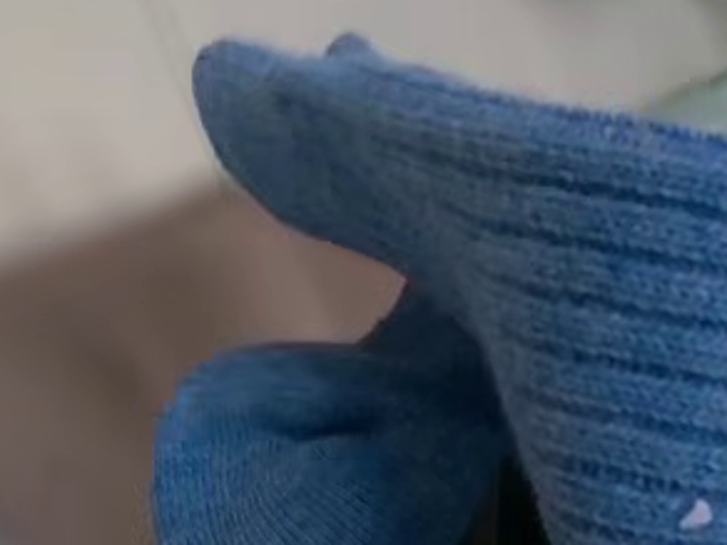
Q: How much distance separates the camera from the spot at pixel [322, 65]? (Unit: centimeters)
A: I'd estimate 8.9 centimeters.
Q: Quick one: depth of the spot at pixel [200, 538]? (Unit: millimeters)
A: Looks like 104 millimeters.
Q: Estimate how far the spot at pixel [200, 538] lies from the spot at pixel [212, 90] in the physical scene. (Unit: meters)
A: My estimate is 0.047 meters.
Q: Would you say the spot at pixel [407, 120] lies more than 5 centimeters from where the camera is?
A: Yes.
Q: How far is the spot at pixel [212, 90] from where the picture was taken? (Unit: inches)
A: It's about 4.3 inches away.
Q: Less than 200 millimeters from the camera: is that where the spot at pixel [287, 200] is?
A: Yes.
